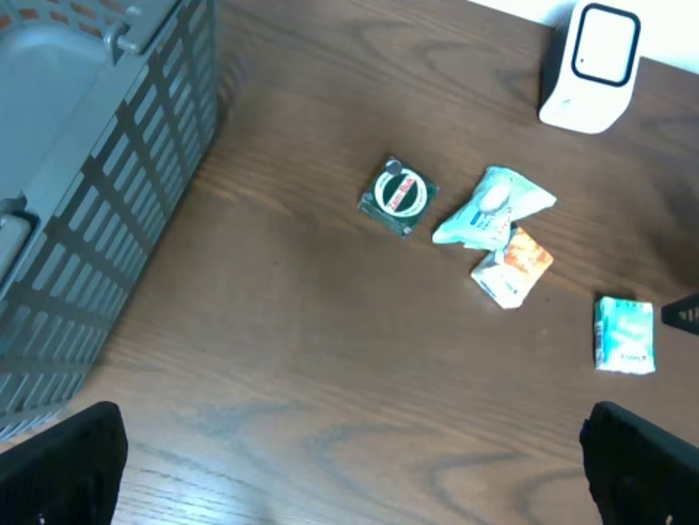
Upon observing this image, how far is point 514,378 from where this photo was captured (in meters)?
0.488

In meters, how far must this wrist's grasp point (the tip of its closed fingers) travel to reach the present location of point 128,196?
0.274

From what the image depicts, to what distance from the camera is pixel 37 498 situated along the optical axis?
2.92 inches

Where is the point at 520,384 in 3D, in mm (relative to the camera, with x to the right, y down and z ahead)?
(177, 126, 487)

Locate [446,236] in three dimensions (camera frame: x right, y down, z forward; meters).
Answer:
(0.101, -0.027, 0.492)

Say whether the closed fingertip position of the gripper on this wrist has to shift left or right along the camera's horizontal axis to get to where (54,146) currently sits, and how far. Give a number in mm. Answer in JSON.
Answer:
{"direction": "left", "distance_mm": 131}

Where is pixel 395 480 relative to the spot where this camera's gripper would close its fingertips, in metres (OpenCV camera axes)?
(0.044, 0.173, 0.352)

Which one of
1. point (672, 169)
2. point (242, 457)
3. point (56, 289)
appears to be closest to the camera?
point (56, 289)

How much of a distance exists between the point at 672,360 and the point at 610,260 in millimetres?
127

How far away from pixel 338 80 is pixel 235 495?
1.463 ft

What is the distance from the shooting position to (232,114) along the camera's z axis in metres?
0.516

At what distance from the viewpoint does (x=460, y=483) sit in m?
0.455

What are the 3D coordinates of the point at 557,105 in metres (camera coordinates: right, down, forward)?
(0.239, -0.181, 0.542)

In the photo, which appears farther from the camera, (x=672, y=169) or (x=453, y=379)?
(x=672, y=169)

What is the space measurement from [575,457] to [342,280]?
0.297 m

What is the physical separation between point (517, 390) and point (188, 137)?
397 mm

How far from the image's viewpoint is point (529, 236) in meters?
0.497

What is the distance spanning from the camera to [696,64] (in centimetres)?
61.7

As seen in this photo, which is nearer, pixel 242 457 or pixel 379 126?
pixel 242 457

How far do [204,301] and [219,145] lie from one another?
169 millimetres

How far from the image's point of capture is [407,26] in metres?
0.579

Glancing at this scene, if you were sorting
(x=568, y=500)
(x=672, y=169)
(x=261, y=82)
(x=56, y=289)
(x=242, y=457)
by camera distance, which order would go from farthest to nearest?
(x=672, y=169), (x=261, y=82), (x=568, y=500), (x=242, y=457), (x=56, y=289)

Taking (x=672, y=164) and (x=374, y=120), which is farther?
(x=672, y=164)

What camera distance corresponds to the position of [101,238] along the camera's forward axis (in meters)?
0.297

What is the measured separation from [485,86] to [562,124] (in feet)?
0.340

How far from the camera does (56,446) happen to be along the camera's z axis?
0.255ft

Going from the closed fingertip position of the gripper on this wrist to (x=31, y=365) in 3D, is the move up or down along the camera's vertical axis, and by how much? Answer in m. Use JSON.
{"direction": "down", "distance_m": 0.028}
